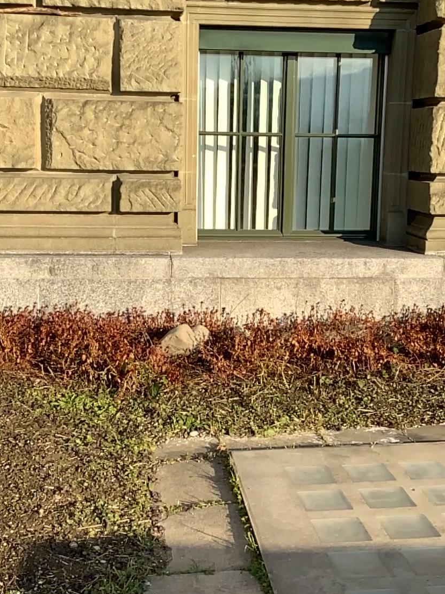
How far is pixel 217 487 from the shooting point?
3.54 metres

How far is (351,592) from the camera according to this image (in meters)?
2.68

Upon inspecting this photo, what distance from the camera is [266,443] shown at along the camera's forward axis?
4047 mm

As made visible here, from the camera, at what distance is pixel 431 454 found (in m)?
3.85

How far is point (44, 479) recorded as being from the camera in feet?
11.5

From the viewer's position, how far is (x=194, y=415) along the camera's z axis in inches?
173

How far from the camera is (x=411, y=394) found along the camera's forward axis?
4.61 metres

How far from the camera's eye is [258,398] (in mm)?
4560

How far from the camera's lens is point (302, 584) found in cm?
273
